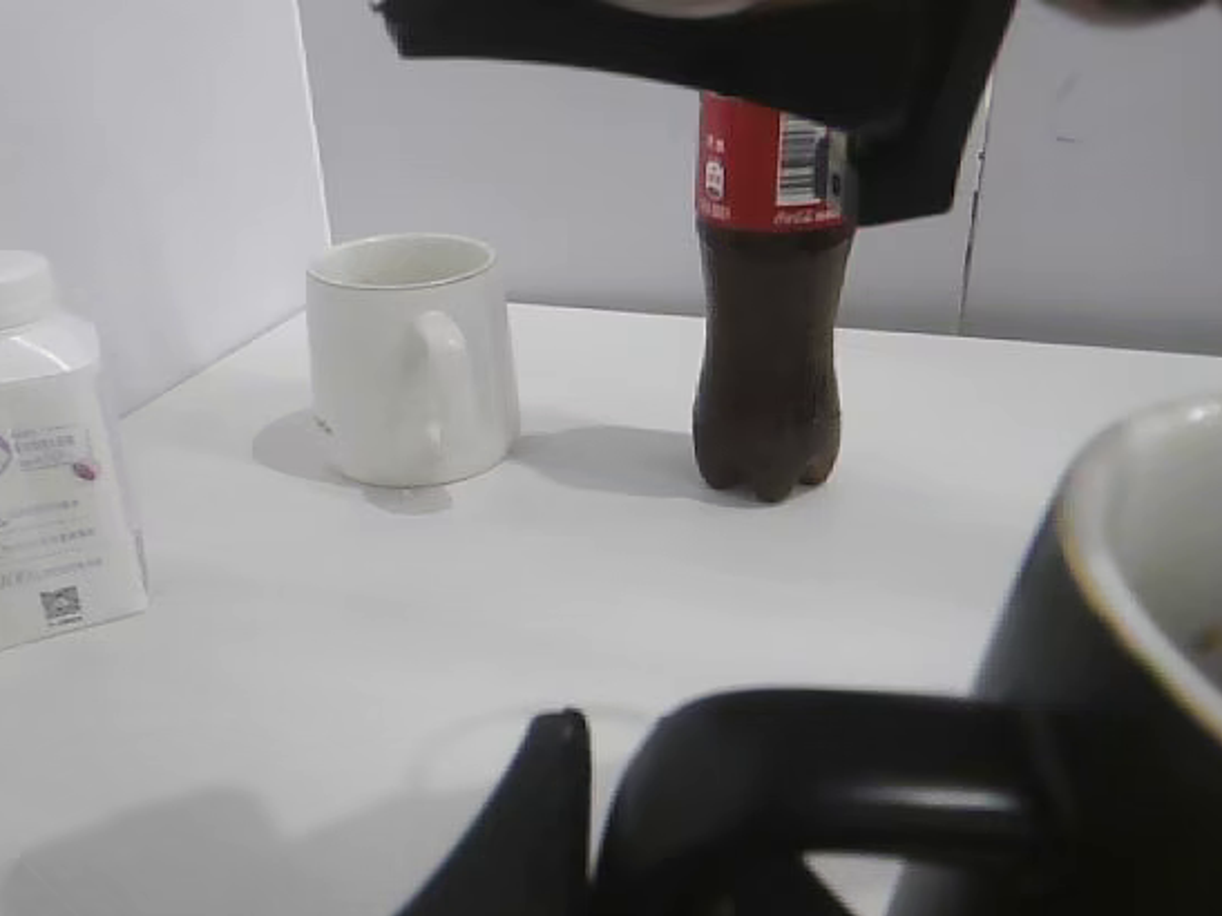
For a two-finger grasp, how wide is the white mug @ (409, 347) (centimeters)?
8.5 cm
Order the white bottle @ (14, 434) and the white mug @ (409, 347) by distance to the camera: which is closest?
the white bottle
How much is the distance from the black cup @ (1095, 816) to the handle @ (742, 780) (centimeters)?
2.3 cm
